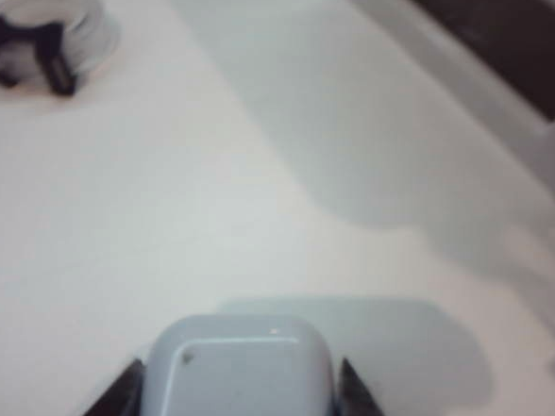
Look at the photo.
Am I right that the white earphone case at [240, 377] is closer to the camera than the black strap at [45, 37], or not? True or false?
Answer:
True.
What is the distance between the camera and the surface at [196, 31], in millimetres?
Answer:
Approximately 189 millimetres.
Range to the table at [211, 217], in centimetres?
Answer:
About 14.2 centimetres from the camera.
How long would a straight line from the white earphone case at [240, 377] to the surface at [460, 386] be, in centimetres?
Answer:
My estimate is 6.7 centimetres.
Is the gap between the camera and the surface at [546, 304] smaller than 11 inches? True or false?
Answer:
True.
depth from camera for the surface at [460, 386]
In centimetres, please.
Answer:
Looks like 11.8 centimetres.
